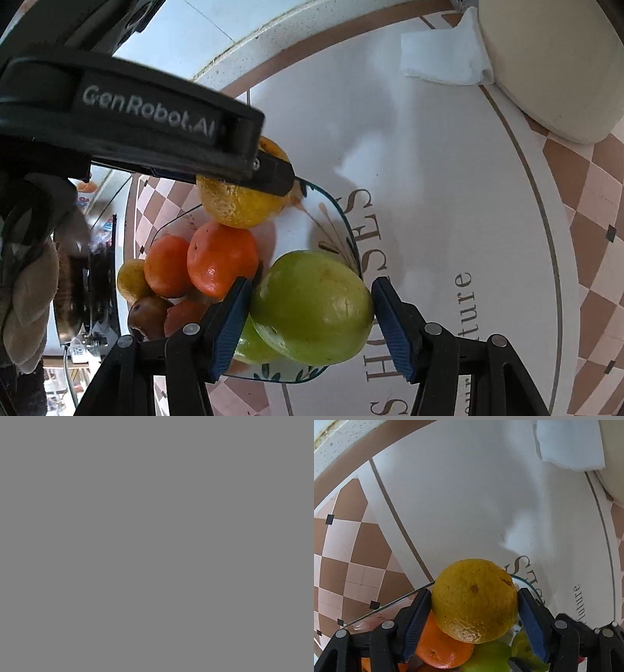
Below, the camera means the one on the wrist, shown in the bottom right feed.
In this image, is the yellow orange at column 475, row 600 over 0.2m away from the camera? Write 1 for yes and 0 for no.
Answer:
0
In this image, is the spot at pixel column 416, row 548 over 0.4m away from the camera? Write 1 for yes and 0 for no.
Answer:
0
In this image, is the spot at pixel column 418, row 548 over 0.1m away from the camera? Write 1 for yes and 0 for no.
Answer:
1
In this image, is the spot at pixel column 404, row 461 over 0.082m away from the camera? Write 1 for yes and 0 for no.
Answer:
1
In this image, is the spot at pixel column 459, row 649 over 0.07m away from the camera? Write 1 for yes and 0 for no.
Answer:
1
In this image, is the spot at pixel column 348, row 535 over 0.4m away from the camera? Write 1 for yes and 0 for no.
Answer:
0
